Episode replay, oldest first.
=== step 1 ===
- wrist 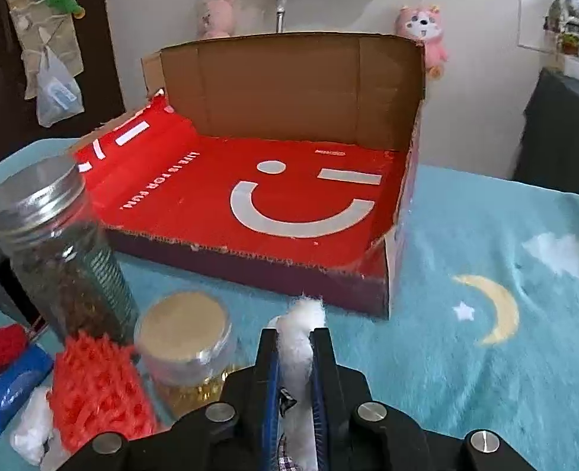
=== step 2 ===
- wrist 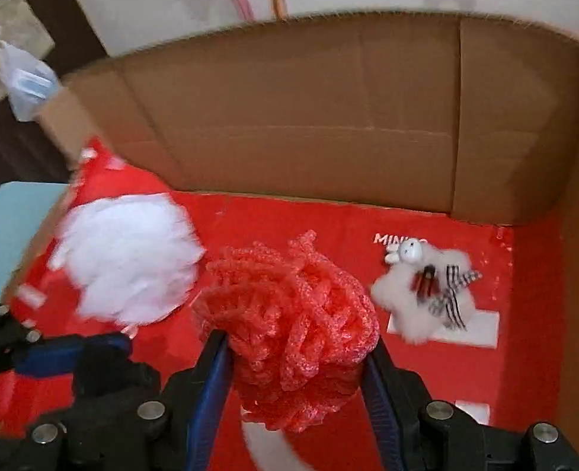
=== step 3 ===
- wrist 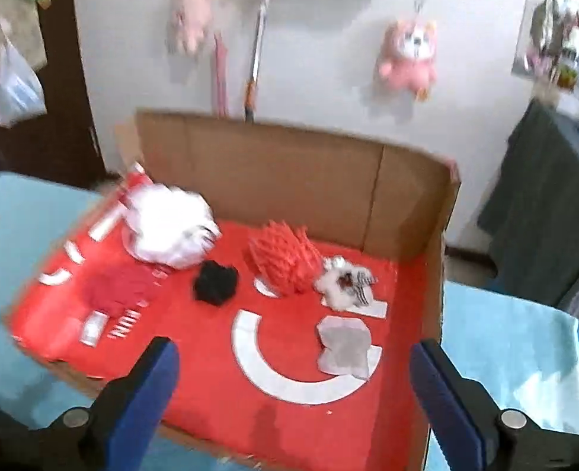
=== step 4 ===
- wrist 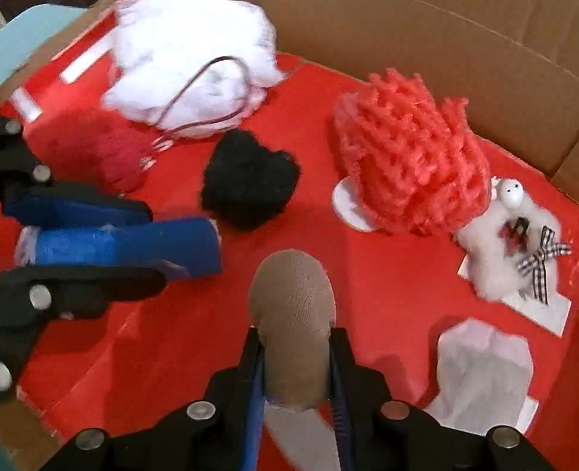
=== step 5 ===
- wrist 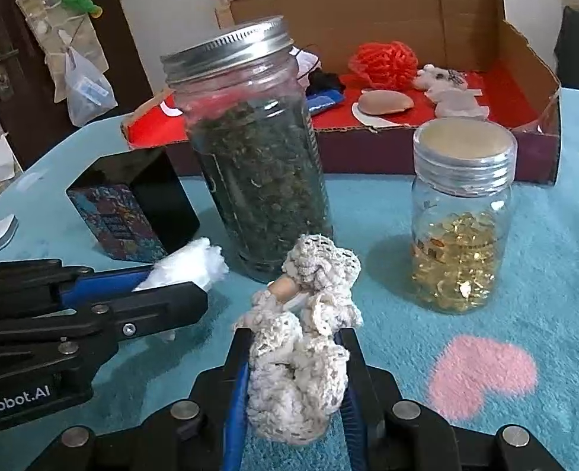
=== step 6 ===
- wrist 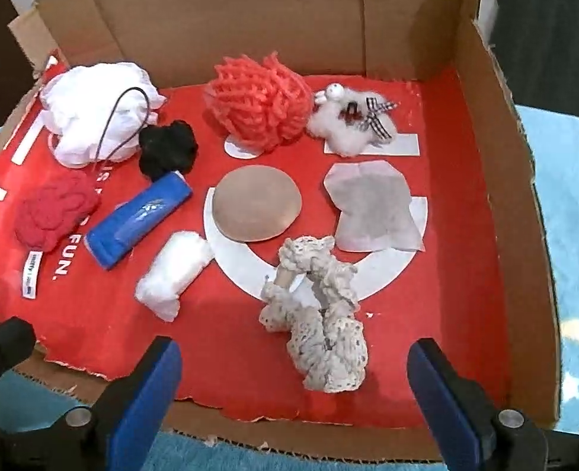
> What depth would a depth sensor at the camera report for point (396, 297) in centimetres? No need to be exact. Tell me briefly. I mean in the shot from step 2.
20 cm, roughly.
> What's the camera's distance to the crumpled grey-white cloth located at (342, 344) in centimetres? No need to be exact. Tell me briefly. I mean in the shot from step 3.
31 cm from the camera.
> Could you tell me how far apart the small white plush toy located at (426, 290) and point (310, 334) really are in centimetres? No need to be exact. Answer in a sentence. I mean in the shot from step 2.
They're about 12 cm apart.
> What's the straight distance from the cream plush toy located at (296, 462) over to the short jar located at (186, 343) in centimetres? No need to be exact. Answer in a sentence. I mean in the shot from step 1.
The distance is about 6 cm.
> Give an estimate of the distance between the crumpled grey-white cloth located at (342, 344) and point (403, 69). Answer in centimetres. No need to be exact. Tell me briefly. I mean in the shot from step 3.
Somewhere around 95 cm.
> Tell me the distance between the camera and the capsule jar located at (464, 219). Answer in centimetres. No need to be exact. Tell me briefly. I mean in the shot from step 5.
Around 12 cm.
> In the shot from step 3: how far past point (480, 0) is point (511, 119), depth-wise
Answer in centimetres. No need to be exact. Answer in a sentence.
The gap is 20 cm.
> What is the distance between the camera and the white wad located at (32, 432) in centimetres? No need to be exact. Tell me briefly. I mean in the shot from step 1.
Roughly 15 cm from the viewpoint.
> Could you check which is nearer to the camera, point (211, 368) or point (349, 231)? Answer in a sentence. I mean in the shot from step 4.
Point (211, 368) is closer to the camera.
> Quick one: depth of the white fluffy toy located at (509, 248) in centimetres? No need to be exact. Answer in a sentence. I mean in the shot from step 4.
The camera is 15 cm from the white fluffy toy located at (509, 248).
